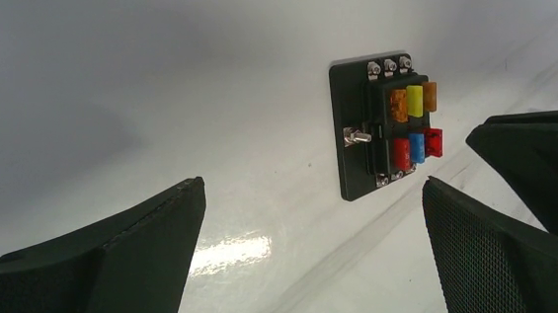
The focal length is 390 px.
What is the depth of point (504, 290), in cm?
8.6
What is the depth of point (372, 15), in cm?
22.9
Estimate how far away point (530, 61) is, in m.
0.372
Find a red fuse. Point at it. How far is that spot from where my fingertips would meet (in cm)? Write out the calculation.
Where the fingertips would meet: at (297, 182), depth ~ 15.0 cm
Red fuse: at (433, 134), depth ~ 23.6 cm
Ahead = object depth - fingertip depth = 23.6 - 15.0 = 8.6 cm
Right of the fingertips ~ 7.9 cm
Down from the fingertips ~ -1.9 cm
Straight-line distance = sqrt(ahead**2 + right**2 + down**2) = sqrt(8.6**2 + 7.9**2 + (-1.9)**2) = 11.8 cm
